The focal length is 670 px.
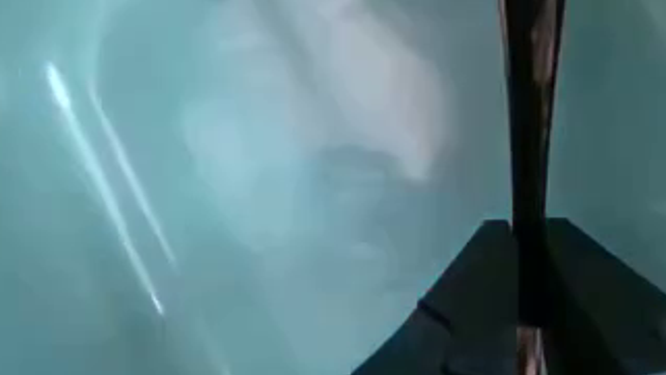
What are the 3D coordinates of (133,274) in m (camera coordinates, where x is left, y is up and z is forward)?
(0.042, -0.018, 0.158)

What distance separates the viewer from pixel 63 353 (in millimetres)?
169

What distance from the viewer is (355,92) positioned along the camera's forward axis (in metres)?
0.13

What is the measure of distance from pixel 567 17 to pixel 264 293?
0.08 m

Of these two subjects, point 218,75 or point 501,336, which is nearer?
point 501,336

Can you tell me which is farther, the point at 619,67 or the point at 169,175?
the point at 169,175

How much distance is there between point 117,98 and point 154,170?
0.02 meters

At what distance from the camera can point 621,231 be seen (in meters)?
0.12

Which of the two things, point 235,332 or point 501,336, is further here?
point 235,332

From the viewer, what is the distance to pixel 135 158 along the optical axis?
0.496 feet

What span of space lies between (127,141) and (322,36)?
0.158 feet

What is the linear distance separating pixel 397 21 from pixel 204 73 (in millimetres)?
42

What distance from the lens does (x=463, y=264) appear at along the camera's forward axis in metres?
0.09

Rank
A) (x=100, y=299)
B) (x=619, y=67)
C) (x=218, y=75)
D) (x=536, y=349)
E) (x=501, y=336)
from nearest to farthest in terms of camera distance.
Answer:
(x=501, y=336), (x=536, y=349), (x=619, y=67), (x=218, y=75), (x=100, y=299)

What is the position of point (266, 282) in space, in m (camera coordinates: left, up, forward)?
(0.013, -0.020, 0.148)

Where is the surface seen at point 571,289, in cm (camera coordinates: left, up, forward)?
(-2.8, -1.2, 7.6)

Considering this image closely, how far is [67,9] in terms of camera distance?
0.493ft

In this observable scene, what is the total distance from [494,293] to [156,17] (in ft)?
0.32

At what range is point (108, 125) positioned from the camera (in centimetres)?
15.0

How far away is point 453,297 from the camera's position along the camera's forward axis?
0.250ft

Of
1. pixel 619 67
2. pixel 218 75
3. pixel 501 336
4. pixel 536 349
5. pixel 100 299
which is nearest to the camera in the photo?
pixel 501 336

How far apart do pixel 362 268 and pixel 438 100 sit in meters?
0.04

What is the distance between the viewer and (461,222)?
0.13 metres
